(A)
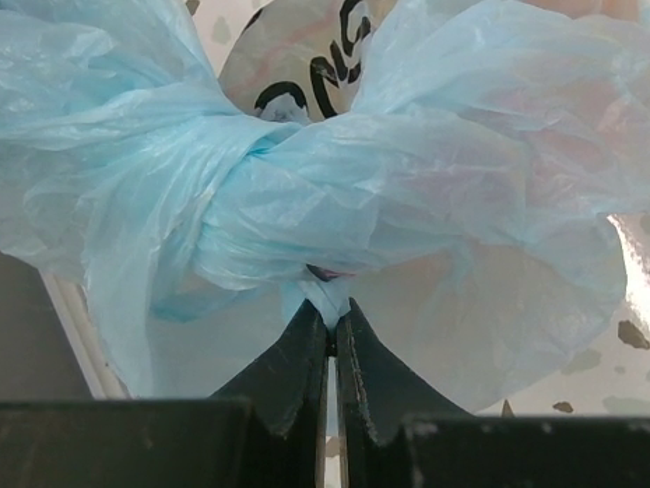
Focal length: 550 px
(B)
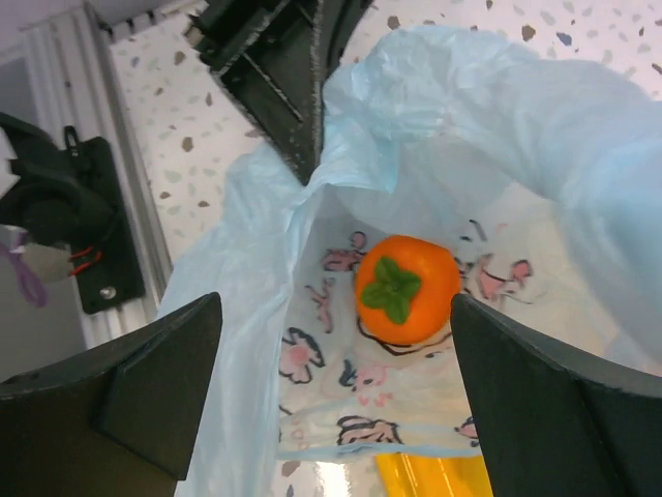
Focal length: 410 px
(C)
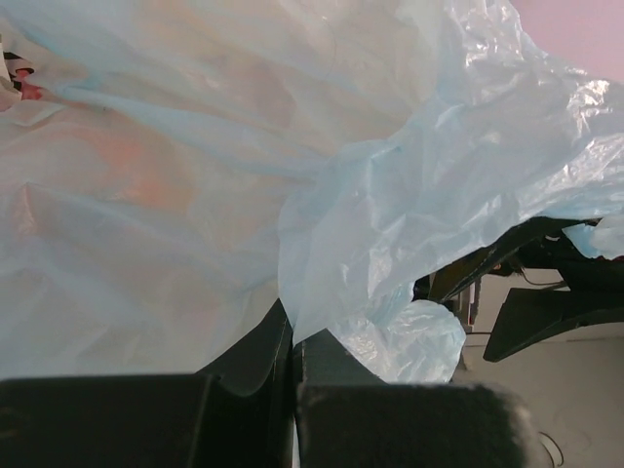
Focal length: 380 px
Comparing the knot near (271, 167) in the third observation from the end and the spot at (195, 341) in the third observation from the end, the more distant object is the spot at (195, 341) in the third observation from the end.
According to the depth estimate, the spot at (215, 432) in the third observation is 4.1 centimeters from the camera.
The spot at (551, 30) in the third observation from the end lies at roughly 11.9 centimeters from the camera.
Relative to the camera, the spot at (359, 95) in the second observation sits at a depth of 21.9 centimeters.
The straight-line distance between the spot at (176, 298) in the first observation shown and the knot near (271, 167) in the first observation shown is 3.8 centimeters.
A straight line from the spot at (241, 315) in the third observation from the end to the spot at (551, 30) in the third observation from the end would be 9.7 centimeters long.
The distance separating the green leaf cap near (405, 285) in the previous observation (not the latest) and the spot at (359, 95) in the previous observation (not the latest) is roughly 14.1 centimeters.
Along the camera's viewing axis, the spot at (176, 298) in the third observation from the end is 12.0 centimeters out.
